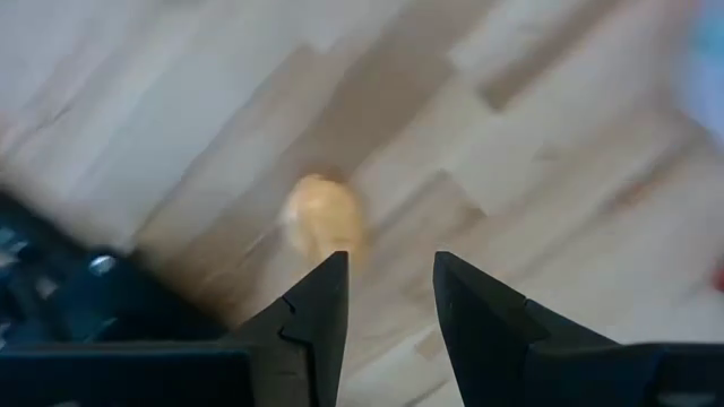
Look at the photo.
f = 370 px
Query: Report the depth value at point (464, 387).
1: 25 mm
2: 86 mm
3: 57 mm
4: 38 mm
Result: 2
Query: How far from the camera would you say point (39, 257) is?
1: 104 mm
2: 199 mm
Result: 2
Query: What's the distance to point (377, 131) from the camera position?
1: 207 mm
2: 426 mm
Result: 1
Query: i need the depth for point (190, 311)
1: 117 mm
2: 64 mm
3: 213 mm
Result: 3
